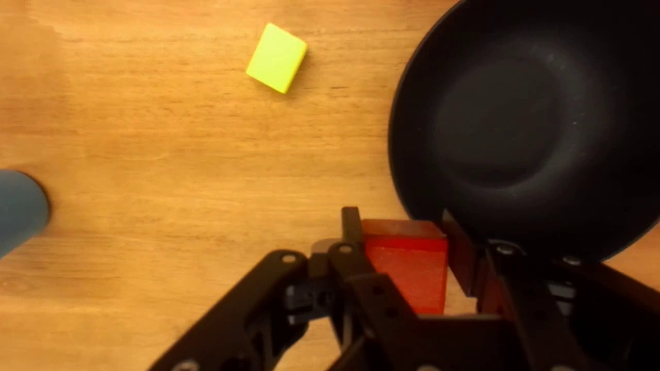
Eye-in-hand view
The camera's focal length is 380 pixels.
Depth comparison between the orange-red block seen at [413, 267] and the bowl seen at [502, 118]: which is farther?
the bowl
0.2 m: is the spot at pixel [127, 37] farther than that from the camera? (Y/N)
Y
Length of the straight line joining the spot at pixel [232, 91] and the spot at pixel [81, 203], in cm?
15.1 cm
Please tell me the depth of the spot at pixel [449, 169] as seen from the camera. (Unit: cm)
27.5 cm
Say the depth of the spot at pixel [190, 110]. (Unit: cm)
27.4 cm
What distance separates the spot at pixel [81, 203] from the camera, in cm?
29.6 cm
